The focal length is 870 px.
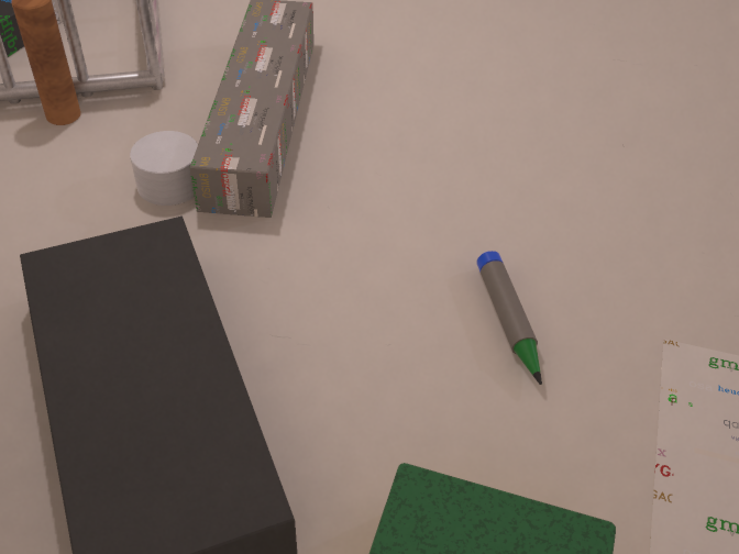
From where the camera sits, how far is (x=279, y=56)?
58.4cm

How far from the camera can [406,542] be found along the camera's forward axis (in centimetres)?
34.4

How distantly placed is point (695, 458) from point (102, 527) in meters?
0.27

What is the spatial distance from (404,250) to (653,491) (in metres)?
0.19

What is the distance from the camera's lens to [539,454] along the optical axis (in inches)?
16.45

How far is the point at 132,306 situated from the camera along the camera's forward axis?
0.43 metres

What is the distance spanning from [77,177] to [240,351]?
0.18 meters

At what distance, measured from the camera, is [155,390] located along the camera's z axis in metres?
0.40

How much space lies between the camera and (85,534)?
34.7 centimetres

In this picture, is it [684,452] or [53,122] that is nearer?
[684,452]

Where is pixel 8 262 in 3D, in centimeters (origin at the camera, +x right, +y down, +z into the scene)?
(-20.6, -0.8, 49.6)

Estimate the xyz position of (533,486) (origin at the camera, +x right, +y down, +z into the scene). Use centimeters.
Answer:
(7.7, 9.8, 40.6)

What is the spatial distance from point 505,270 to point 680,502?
0.499 ft

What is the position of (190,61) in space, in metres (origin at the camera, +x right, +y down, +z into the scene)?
(-0.132, -0.160, 0.642)

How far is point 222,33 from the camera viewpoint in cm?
66.9

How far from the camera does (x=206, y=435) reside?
380mm

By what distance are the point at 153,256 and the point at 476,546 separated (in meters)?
0.22

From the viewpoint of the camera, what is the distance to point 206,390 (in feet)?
1.30

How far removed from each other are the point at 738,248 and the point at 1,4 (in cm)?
53.5
